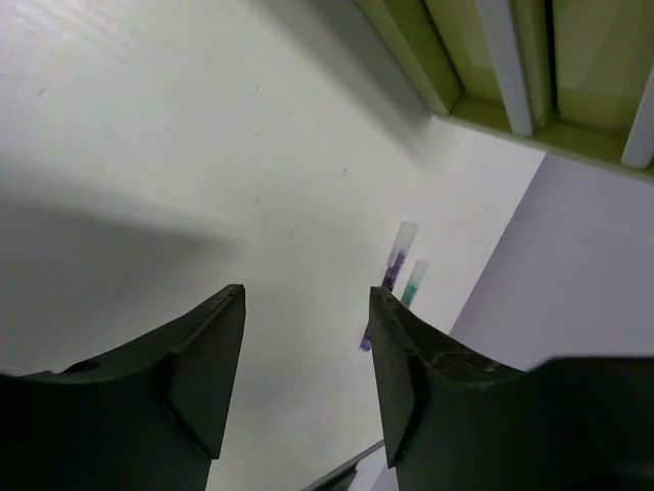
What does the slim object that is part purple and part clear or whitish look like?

A pen or marker

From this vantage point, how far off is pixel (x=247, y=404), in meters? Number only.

0.29

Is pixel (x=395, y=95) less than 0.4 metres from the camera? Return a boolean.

true

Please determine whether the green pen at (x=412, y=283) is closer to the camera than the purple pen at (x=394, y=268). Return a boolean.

false

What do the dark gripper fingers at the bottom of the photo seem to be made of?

Black plastic or rubber

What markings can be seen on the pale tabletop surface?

It has a few small dark specks scattered across it.

